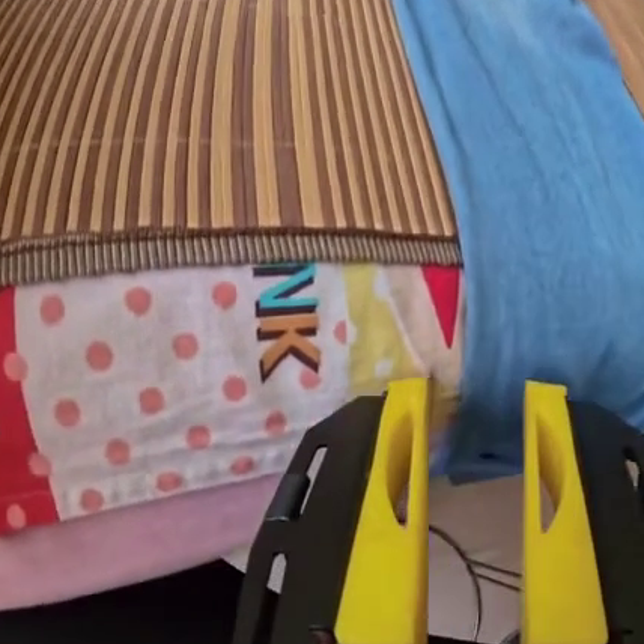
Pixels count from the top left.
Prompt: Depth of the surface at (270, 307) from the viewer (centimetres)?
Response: 17.5cm

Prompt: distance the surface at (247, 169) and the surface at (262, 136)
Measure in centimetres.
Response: 2.1cm

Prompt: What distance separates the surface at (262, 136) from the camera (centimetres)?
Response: 19.3cm

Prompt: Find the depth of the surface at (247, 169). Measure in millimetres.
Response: 185mm

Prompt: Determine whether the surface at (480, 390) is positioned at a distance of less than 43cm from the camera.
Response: yes

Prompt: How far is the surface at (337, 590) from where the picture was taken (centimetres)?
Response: 6.7cm

